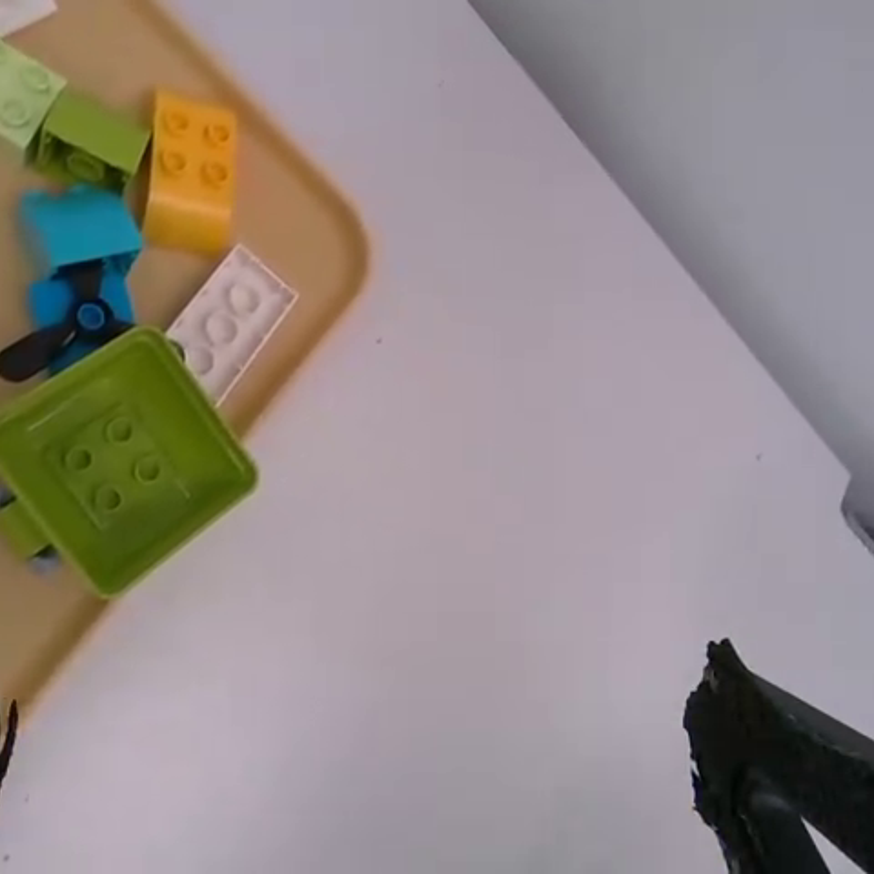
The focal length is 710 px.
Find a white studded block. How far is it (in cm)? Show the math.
Location: (230, 326)
Opposite edges: (195, 296), (260, 348)
Apparent size = √((260 - 195)² + (348 - 296)²) = 83 px
Actual size ≈ 3.2 cm
Depth = focal length · actual size / apparent size = 710 · 3.2 / 83 = 27.4 cm
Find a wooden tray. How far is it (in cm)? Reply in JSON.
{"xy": [330, 193], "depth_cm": 30.8}
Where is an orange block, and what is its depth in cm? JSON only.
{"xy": [190, 175], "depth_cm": 26.8}
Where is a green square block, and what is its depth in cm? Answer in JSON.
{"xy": [115, 467], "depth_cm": 23.8}
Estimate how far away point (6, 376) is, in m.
0.226
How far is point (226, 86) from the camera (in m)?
0.294
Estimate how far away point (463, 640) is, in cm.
31.8
